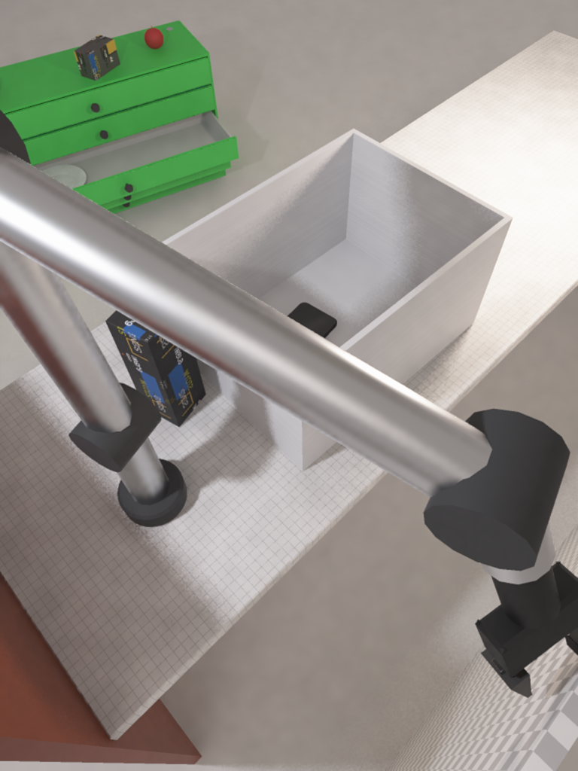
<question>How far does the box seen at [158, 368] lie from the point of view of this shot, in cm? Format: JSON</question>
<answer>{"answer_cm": 73}</answer>
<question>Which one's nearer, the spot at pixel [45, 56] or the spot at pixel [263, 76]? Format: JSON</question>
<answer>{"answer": "spot at pixel [45, 56]"}</answer>
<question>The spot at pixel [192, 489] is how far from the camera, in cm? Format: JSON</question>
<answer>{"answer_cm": 80}</answer>
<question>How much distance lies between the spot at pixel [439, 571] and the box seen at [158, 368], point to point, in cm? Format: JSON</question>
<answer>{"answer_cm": 94}</answer>
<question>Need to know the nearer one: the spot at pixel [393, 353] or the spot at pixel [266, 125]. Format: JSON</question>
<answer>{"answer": "spot at pixel [393, 353]"}</answer>
